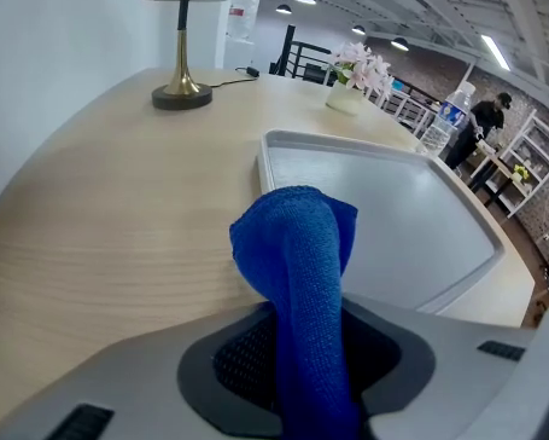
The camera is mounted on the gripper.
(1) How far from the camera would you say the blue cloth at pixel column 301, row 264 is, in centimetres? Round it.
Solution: 9
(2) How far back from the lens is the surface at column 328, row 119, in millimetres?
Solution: 400
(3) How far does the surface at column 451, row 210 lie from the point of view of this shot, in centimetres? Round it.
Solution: 23
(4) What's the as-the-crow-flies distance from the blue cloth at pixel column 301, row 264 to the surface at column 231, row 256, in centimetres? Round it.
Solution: 8
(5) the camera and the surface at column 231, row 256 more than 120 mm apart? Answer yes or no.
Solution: Yes.
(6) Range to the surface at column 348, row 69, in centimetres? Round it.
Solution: 36
